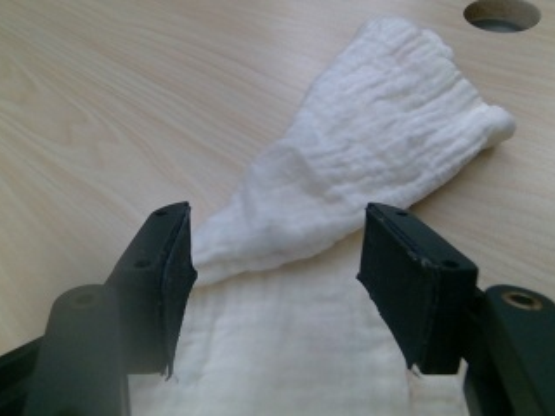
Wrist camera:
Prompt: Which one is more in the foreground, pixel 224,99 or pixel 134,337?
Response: pixel 134,337

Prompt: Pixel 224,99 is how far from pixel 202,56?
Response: 0.062m

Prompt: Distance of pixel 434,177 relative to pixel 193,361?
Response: 0.139m

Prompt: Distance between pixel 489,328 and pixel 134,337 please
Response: 0.063m

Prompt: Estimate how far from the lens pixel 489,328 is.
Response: 0.065m

